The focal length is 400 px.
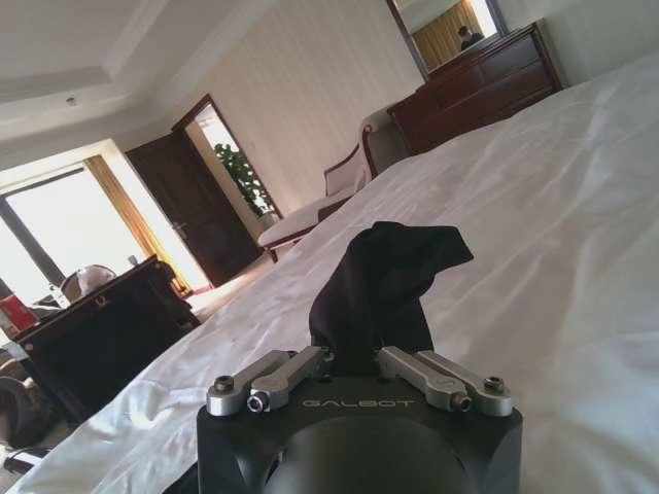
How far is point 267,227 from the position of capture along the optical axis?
585.9cm

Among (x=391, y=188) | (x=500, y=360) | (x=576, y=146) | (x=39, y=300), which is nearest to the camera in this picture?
(x=500, y=360)

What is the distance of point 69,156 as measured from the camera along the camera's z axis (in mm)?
4531

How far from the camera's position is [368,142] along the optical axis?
3.17 m

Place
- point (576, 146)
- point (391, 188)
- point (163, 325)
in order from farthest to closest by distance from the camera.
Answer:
point (163, 325) → point (391, 188) → point (576, 146)

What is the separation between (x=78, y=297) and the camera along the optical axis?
2.95 m

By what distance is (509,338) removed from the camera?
392mm

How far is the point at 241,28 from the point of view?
4005 mm

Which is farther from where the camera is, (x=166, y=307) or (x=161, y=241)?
(x=161, y=241)

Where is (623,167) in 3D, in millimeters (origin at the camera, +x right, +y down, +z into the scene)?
(429, -119, 576)

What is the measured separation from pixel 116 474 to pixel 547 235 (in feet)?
2.28

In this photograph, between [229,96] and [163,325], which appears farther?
[229,96]

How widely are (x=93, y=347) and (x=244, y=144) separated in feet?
9.03

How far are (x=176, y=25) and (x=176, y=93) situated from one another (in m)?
1.32

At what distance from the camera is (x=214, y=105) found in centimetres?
470.3

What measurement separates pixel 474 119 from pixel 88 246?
15.644ft

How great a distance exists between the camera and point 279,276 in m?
1.07

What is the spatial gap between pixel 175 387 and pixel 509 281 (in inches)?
23.73

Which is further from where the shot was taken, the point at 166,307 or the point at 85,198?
the point at 85,198

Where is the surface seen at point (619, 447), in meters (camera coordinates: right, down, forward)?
(0.185, 0.125, 0.252)

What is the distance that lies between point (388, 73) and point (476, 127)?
102.4 cm

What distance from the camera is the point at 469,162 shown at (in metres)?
1.12

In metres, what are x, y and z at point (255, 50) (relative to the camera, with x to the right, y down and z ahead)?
(-0.708, -2.029, 4.091)
